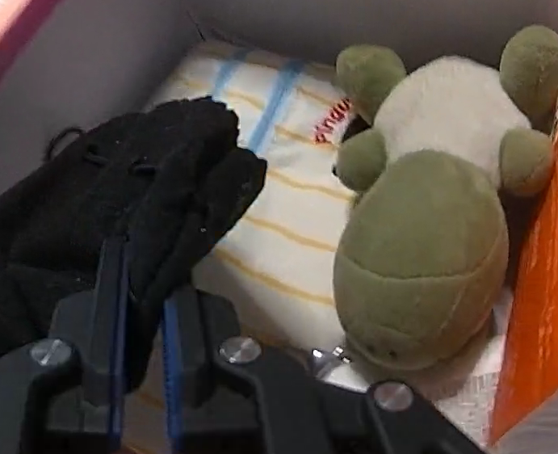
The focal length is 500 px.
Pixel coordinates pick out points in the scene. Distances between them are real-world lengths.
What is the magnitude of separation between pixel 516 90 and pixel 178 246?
12.2 cm

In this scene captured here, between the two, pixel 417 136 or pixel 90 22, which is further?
pixel 90 22

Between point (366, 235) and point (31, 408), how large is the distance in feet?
0.315

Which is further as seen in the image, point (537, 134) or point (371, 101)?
point (371, 101)

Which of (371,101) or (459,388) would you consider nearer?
(459,388)

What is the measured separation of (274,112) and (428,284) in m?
0.117

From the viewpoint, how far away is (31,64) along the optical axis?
167mm

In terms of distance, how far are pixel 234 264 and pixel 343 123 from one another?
7.5 cm

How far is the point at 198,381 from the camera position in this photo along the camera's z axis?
80mm

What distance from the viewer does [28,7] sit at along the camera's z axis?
155 mm

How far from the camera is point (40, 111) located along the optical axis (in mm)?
180

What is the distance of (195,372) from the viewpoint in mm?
81

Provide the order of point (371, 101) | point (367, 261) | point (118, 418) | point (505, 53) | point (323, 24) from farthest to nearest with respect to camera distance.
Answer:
point (323, 24), point (371, 101), point (505, 53), point (367, 261), point (118, 418)

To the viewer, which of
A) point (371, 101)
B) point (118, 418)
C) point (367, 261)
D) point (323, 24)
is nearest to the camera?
point (118, 418)

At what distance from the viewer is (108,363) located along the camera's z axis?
3.12 inches

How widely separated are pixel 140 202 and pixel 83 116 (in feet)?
0.336

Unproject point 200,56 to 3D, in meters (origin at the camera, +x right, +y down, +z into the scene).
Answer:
(-0.038, -0.086, 0.238)

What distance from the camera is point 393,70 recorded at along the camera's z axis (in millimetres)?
180

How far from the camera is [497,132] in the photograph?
5.90 inches

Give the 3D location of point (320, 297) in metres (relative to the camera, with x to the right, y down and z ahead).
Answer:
(0.016, 0.026, 0.182)

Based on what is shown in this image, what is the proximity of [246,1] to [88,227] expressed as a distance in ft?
0.460

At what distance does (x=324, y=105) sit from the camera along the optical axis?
0.213m

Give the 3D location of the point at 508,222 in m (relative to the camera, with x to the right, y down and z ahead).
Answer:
(0.080, 0.002, 0.160)
